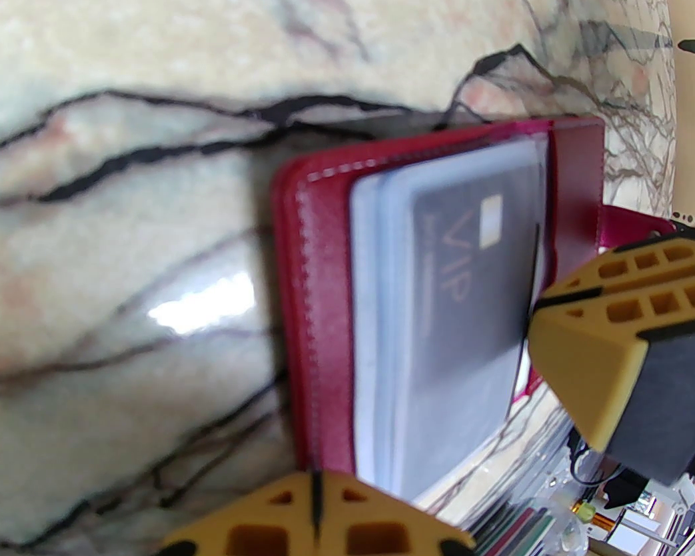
**Taking the spot at (211, 412) as the reference, how far behind it is the spot at (630, 137) in depth?
Options: 5.1 cm | 8.6 cm | 3.0 cm | 14.6 cm**
14.6 cm

**Hey, which is nearer the camera, the spot at (545, 469) or the spot at (348, 1)?
Options: the spot at (545, 469) | the spot at (348, 1)**
the spot at (348, 1)

**Is the spot at (686, 354) at less than 5 cm from the camera?
Options: No | Yes**
No

**Let me know the depth of the spot at (436, 163).
Options: 13.3 cm | 7.9 cm**
7.9 cm

**The spot at (322, 379) — depth?
Options: 7.9 cm | 2.1 cm | 4.0 cm**
7.9 cm

